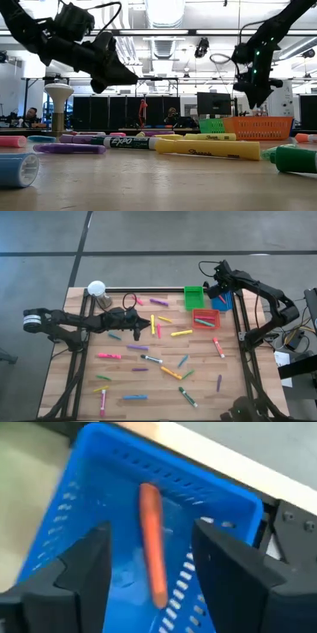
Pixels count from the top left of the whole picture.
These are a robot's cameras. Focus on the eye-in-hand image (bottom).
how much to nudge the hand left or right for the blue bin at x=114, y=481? 22 millimeters to the left
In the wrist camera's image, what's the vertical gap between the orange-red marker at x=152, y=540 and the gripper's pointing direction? 47 millimeters down
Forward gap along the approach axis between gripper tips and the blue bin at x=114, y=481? 92 millimeters
